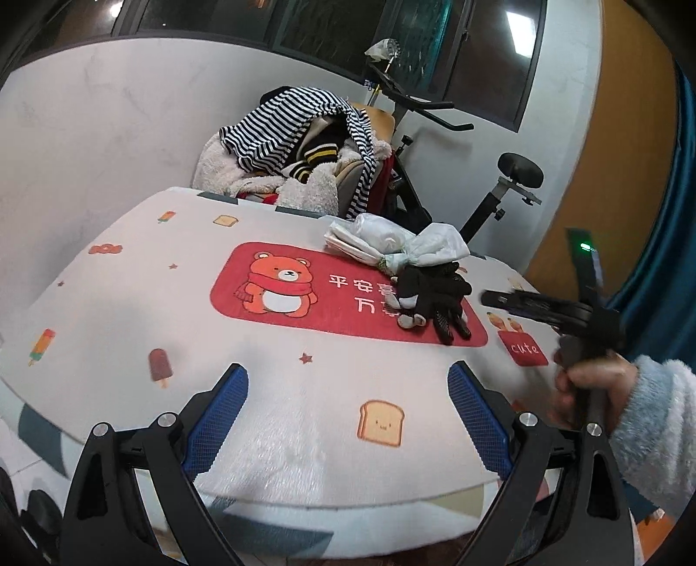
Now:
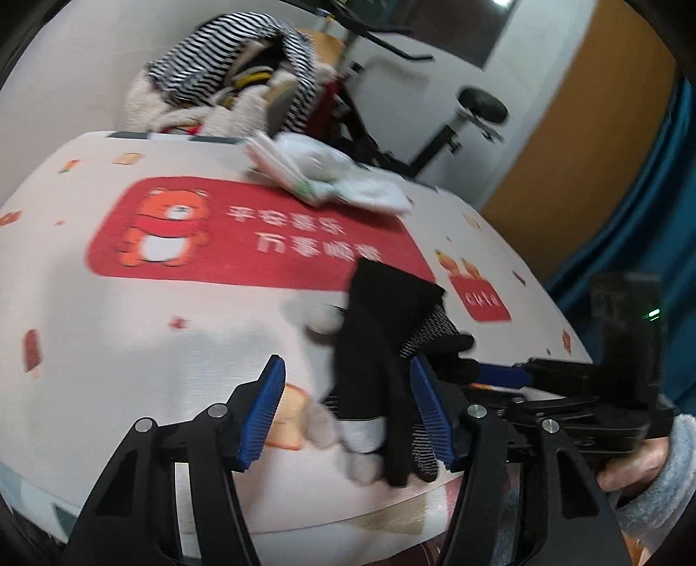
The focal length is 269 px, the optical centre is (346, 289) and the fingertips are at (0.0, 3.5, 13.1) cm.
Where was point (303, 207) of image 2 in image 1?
[384, 278]
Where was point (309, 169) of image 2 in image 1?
[386, 247]
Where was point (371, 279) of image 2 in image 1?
[441, 334]
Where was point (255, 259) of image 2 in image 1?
[356, 316]
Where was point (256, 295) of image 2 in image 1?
[361, 342]
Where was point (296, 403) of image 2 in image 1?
[395, 415]
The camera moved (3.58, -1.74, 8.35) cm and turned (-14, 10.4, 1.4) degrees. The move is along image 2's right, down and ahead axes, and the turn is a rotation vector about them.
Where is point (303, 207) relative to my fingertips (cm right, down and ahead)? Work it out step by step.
In image 1: (384, 278)
Lens distortion: too large to triangulate
Depth ≈ 31.4 cm
Right of the camera ≈ -5.2 cm
Down from the camera ≈ -10.0 cm
From the fingertips = (right, down, depth) - fingertips = (-5.2, -10.0, 31.4) - (0.0, 3.5, 13.1) = (-5.2, -13.5, 18.3) cm
Would the fingertips close on that exact spot? no
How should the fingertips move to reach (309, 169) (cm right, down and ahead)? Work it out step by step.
In image 1: (386, 247)
Lens distortion: too large to triangulate
Depth ≈ 31.1 cm
Right of the camera ≈ -4.6 cm
Down from the camera ≈ -15.1 cm
From the fingertips = (right, down, depth) - fingertips = (-4.6, -15.1, 31.1) - (0.0, 3.5, 13.1) = (-4.6, -18.6, 18.0) cm
Would the fingertips close on that exact spot? no
